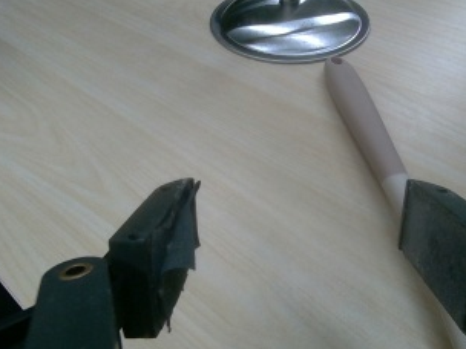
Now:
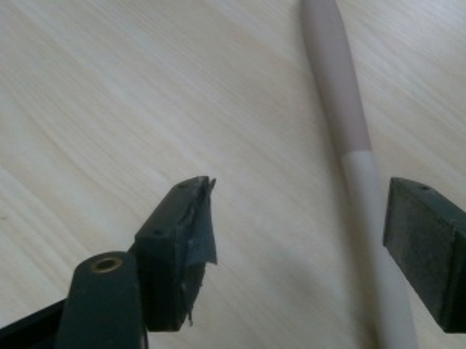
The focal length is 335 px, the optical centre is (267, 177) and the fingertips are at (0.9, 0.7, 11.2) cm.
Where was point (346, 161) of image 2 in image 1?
[386, 186]
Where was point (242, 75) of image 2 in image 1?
[286, 133]
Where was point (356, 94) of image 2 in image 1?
[384, 133]
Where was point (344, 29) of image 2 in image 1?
[365, 88]
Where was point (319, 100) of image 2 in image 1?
[353, 143]
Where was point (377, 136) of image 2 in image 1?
[409, 165]
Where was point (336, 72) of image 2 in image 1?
[364, 119]
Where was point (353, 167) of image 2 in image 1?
[393, 189]
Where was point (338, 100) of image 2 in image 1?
[369, 139]
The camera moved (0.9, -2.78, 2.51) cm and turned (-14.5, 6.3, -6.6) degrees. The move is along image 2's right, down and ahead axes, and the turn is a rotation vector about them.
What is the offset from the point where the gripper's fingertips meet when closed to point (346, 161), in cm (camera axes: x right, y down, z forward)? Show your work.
Same point in image 1: (386, 186)
Lens distortion: small
Without the rotation = (386, 186) rotated by (14.5, -6.3, 6.6) degrees = (351, 113)
Disparity in y = 113 - 161 = -48 px
Pixels from centre = 113 - 177 = -64 px
Depth = (focal length * move down - pixels from centre * move ahead) / disparity = (335 * (-2.78) - (-64) * 2.51) / (-48) = (-931.3 - (-160.64)) / (-48) = -770.66 / (-48) = 16.1 cm
Right of the camera = (x - centre x) * depth / focal length = (346 - 267) * 16.1 / 335 = 3.8 cm
Down from the camera = (y - centre y) * depth / focal length = (161 - 177) * 16.1 / 335 = -0.8 cm
From the fingertips = (right, down, depth) - fingertips = (3.8, -0.8, 16.1) - (0.9, 0.7, 11.2) = (2.9, -1.5, 4.9) cm
Between the fingers? no
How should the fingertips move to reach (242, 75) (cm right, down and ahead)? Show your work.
Same point in image 1: (286, 133)
Lens distortion: small
Without the rotation = (286, 133) rotated by (14.5, -6.3, 6.6) degrees = (259, 43)
Disparity in y = 43 - 75 = -32 px
Pixels from centre = 43 - 177 = -134 px
Depth = (focal length * move down - pixels from centre * move ahead) / disparity = (335 * (-2.78) - (-134) * 2.51) / (-32) = (-931.3 - (-336.34)) / (-32) = -594.96 / (-32) = 18.6 cm
Right of the camera = (x - centre x) * depth / focal length = (242 - 267) * 18.6 / 335 = -1.4 cm
Down from the camera = (y - centre y) * depth / focal length = (75 - 177) * 18.6 / 335 = -5.7 cm
From the fingertips = (right, down, depth) - fingertips = (-1.4, -5.7, 18.6) - (0.9, 0.7, 11.2) = (-2.3, -6.4, 7.4) cm
Between the fingers? no
